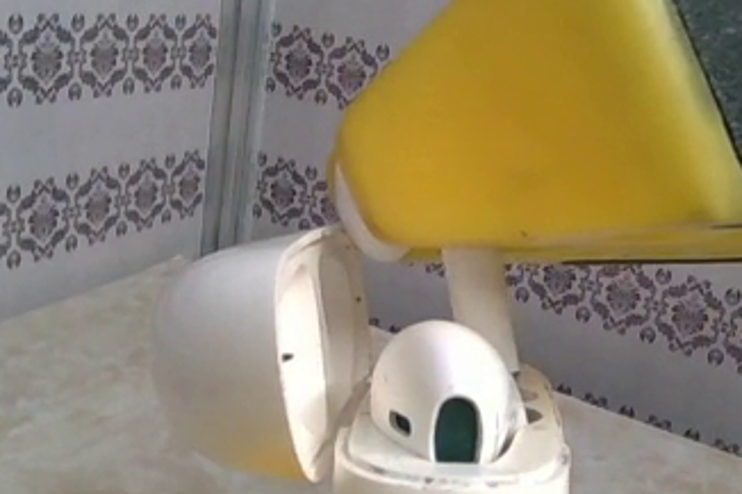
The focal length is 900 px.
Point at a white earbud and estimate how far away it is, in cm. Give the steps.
Location: (444, 392)
Edge pixels: (382, 352), (511, 438)
Span in the image = sqrt((511 - 382)**2 + (438 - 352)**2) = 155 px
Actual span ~ 1.3 cm
Depth = focal length * actual span / span in the image = 900 * 1.3 / 155 = 7.5 cm
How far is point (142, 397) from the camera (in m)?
0.638
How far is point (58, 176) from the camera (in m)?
0.742
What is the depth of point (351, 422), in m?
0.076
